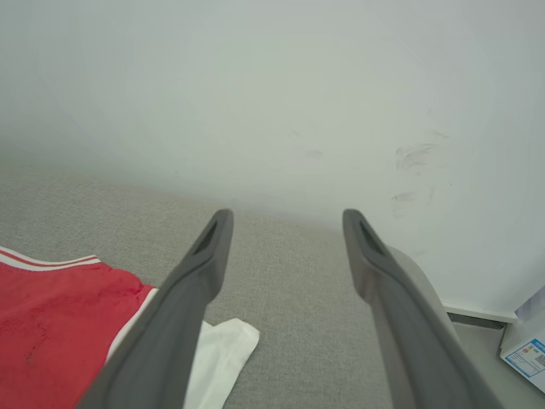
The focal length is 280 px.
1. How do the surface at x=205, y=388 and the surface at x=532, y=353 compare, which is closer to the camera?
surface at x=205, y=388
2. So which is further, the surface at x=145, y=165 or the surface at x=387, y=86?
surface at x=145, y=165
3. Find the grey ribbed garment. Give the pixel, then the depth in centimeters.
grey ribbed garment not found
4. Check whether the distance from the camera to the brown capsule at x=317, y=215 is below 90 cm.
brown capsule not found
